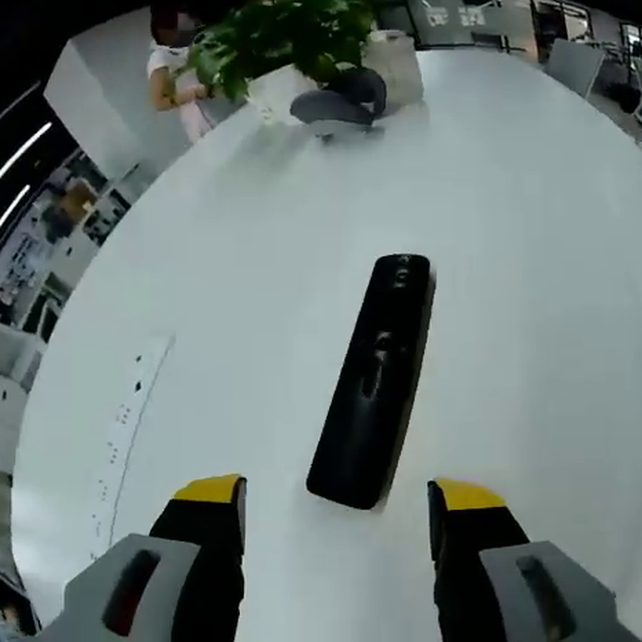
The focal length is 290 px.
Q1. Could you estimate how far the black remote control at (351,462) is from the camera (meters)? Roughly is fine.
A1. 0.14 m.

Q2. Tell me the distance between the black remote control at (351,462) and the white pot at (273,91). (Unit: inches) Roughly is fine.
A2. It comes to 21 in.

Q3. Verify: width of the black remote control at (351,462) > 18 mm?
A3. yep

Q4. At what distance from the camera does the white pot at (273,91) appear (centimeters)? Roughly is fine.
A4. Around 35 cm.

